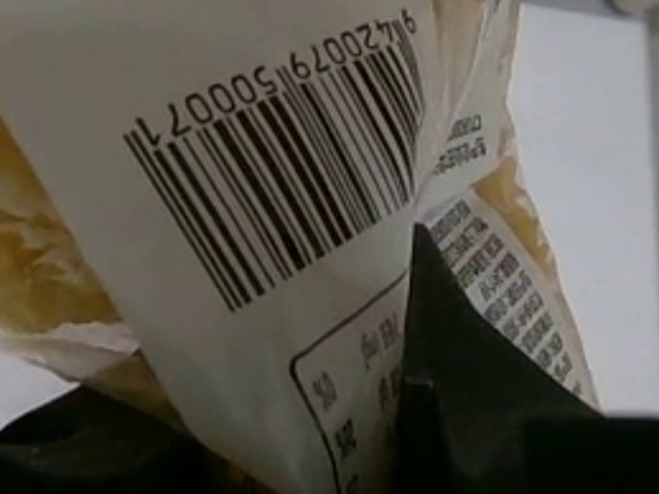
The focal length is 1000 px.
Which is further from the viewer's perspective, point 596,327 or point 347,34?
point 596,327

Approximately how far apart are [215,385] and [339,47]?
0.033 m

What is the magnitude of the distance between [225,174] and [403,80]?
0.024 metres

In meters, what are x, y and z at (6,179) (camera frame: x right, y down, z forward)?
(-0.025, -0.005, 0.078)

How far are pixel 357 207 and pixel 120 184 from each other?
0.023m

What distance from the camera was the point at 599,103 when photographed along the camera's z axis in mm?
404

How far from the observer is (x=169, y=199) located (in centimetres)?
8.0

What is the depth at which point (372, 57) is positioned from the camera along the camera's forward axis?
9.4 centimetres

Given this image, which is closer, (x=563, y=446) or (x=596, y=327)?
(x=563, y=446)

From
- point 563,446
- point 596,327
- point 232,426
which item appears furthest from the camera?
point 596,327

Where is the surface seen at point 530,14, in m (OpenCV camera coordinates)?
(0.079, -0.091, 0.381)

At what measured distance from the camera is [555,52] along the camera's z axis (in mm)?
390

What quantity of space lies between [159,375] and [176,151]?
0.018m

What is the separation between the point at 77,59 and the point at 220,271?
0.020 metres

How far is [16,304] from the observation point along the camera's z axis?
0.081m

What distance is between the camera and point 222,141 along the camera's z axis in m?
0.083

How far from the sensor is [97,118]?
7.8 centimetres

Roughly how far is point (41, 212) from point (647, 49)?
0.408 meters

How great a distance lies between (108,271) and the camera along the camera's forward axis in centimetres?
7.8

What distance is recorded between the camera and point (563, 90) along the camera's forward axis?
0.391 meters

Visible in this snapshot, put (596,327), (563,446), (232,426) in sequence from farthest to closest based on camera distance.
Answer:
1. (596,327)
2. (232,426)
3. (563,446)

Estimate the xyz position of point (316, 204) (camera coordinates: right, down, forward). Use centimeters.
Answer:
(-0.1, -0.4, 8.8)
